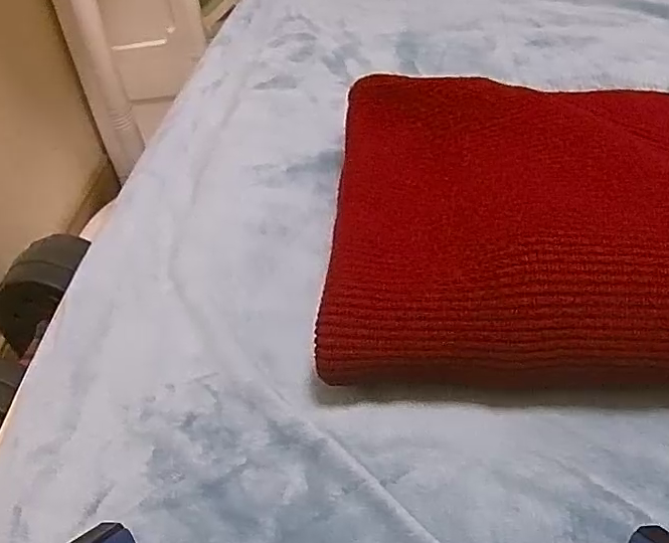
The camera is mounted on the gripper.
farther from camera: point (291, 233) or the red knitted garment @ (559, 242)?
point (291, 233)

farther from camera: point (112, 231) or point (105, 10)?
point (105, 10)

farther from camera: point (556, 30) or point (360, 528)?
point (556, 30)

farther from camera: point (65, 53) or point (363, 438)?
point (65, 53)

